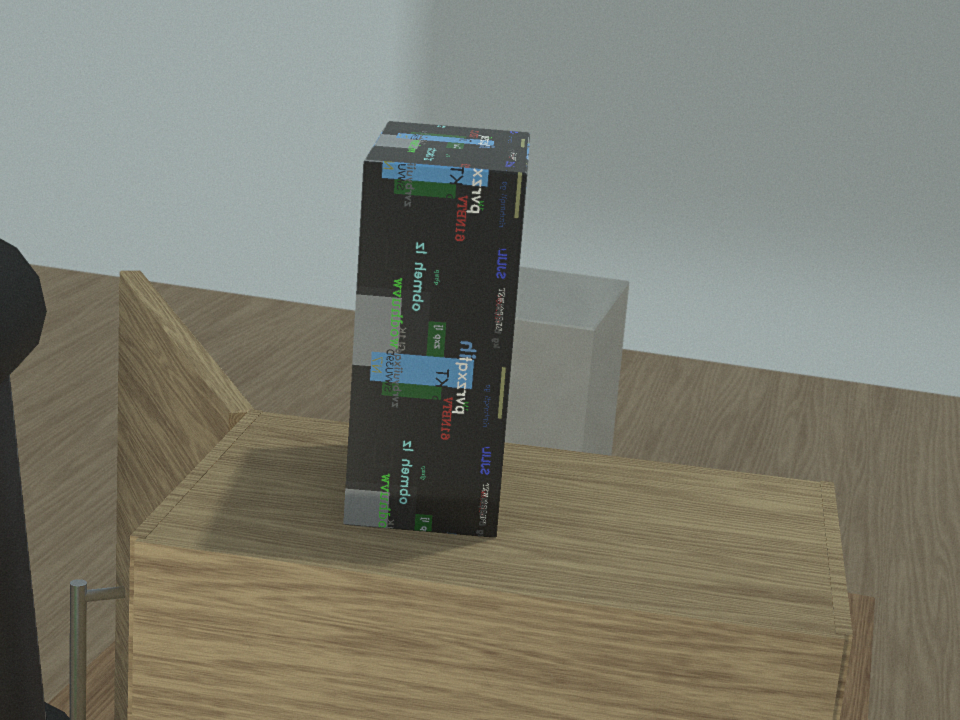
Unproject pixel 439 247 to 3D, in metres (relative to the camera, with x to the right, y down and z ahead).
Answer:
(-0.016, -0.044, 0.652)

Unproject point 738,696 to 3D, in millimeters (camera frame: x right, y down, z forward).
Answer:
(99, 129, 634)

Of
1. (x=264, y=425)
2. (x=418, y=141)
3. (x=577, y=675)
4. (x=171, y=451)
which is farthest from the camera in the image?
(x=171, y=451)

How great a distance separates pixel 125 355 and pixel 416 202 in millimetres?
454

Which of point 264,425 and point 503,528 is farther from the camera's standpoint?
point 264,425

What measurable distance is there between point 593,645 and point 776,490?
166 mm

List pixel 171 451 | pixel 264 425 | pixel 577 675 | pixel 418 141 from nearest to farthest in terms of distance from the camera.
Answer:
pixel 577 675 < pixel 418 141 < pixel 264 425 < pixel 171 451

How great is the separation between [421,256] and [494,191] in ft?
0.128

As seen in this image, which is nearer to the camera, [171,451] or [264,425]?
[264,425]

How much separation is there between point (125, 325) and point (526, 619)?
1.603 ft

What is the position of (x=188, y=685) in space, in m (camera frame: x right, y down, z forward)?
(-0.119, 0.132, 0.672)

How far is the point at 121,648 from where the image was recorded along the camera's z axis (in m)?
1.111

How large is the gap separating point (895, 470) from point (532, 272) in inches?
44.09

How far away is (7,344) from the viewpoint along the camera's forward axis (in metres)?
1.046

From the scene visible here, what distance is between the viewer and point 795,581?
2.192ft

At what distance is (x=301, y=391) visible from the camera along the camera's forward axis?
4498 mm

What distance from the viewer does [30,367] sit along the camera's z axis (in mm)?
4520

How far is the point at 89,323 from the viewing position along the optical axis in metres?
4.959

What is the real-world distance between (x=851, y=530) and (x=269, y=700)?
3315mm

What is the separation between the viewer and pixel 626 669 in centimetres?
63.8

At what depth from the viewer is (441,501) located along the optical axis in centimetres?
68.3

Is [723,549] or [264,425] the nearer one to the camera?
[723,549]

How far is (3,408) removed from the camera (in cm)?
108.1
